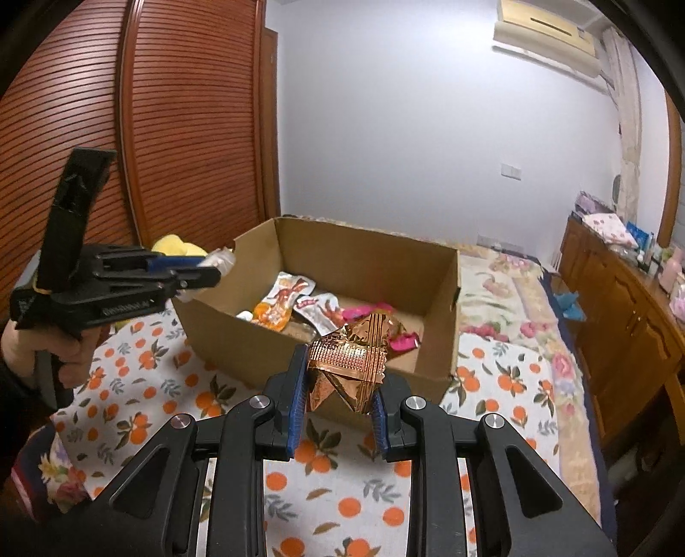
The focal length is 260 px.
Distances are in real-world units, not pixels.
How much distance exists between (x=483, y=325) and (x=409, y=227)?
57.35 inches

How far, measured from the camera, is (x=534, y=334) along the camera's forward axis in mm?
725

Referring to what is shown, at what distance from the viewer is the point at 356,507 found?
0.580ft

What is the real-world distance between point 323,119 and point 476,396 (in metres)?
2.205

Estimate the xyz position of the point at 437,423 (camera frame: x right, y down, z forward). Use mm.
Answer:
(29, 40, 64)

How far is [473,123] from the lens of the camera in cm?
146.3

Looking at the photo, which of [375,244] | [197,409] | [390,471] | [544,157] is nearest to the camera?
[390,471]

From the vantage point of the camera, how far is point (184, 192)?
85.0 centimetres

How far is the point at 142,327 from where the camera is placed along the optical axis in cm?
36.7

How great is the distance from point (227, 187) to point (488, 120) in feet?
5.890

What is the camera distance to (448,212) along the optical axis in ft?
6.255

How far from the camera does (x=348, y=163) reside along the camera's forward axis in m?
2.008

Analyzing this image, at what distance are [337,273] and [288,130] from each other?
2.116 meters

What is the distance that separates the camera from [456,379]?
0.991 ft

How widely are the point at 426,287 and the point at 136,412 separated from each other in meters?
0.450

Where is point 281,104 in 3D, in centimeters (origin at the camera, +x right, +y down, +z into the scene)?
(-47.0, -158.7, 190.6)

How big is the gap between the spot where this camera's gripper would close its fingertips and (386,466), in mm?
174

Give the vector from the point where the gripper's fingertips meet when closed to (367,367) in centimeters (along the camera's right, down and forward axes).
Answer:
(1.1, -0.6, -3.7)

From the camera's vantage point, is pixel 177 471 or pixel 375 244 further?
pixel 375 244

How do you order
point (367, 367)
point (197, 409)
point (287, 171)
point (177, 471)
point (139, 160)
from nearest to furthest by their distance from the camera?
point (177, 471), point (367, 367), point (197, 409), point (139, 160), point (287, 171)

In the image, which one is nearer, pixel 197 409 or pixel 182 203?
pixel 197 409

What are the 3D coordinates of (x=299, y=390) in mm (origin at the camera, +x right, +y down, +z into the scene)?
(-12, 36, 84)

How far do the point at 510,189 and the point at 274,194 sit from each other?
1958mm

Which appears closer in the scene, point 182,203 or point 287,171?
point 182,203

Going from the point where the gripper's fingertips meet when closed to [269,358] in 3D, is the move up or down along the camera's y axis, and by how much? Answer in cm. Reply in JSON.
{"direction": "down", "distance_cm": 3.2}

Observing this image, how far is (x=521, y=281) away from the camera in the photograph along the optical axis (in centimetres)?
102.0

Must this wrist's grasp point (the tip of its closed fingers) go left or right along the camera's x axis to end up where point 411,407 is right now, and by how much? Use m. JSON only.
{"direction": "right", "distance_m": 0.023}
